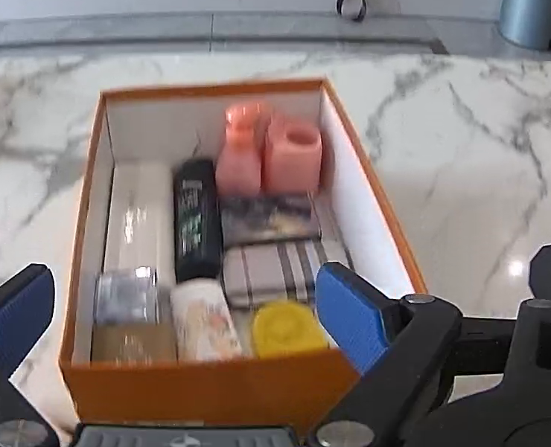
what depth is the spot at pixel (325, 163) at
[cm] approximately 52.6 cm
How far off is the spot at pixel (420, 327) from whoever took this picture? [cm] approximately 9.6 cm
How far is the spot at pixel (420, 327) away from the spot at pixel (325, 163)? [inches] approximately 17.2 in
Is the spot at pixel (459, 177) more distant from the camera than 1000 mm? no
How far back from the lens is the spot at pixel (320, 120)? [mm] approximately 522 mm
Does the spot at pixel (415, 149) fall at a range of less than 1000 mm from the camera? yes
